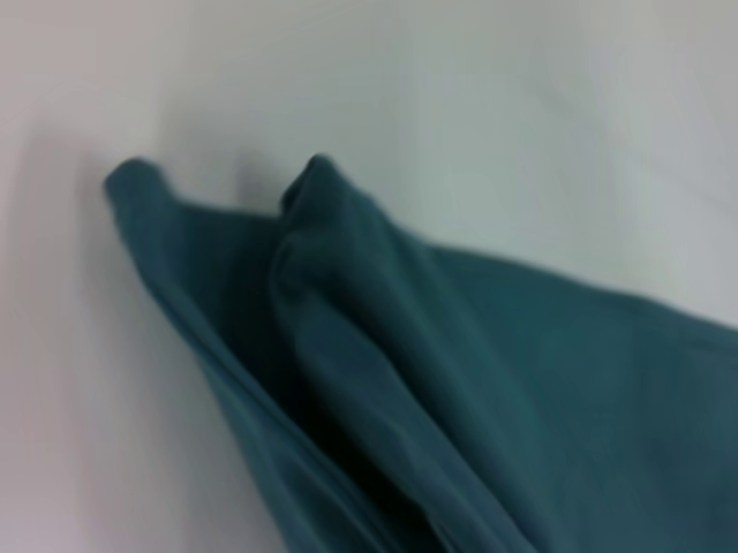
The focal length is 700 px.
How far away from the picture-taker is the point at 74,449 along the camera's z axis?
7.69 inches

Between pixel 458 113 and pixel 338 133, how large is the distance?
0.296ft

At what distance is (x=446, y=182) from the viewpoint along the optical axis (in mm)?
339

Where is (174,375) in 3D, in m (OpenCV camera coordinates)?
(-0.058, 0.030, 0.220)

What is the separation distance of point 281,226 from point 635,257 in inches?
10.75

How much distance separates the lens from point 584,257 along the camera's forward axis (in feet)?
1.324

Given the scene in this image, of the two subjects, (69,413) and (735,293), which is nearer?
(69,413)

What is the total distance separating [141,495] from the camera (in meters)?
0.203

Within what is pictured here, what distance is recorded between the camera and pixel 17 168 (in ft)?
0.678

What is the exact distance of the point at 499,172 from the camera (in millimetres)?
372

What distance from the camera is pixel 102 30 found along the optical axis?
0.781 feet

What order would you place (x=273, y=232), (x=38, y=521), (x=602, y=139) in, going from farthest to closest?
(x=602, y=139) → (x=273, y=232) → (x=38, y=521)

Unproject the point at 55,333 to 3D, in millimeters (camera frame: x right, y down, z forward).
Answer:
(-86, 15, 201)

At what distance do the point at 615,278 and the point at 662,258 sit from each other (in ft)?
0.227

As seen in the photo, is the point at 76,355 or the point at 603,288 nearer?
the point at 76,355

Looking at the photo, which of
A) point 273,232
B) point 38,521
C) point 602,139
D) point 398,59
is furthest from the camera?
point 602,139

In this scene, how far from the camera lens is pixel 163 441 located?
21.2cm

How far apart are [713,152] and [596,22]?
17.0 centimetres

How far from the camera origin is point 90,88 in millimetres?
229

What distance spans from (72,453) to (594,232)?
1.059 ft

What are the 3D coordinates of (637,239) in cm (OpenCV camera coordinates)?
(17.7, -2.7, 45.3)

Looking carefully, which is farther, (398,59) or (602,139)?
(602,139)

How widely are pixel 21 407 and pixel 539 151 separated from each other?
0.308m
